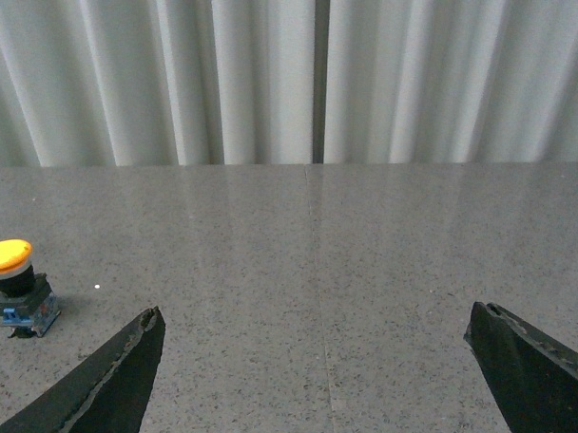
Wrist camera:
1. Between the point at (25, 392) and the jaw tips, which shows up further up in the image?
the jaw tips
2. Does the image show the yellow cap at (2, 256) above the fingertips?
yes
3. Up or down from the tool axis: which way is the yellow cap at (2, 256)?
down
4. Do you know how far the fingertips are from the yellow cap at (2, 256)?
28.3 cm
